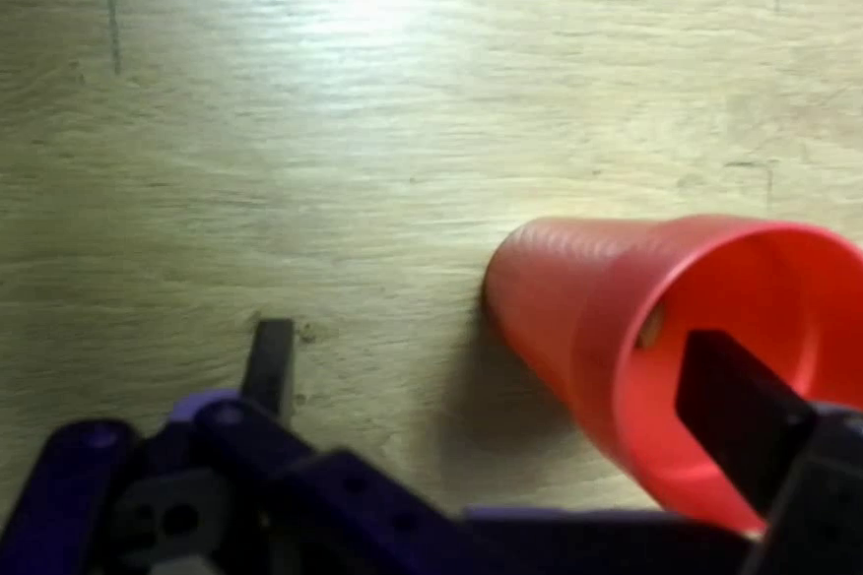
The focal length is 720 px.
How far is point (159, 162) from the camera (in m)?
0.242
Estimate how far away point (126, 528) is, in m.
0.099
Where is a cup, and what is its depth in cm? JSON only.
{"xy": [563, 287], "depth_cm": 20.2}
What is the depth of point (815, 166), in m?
0.279
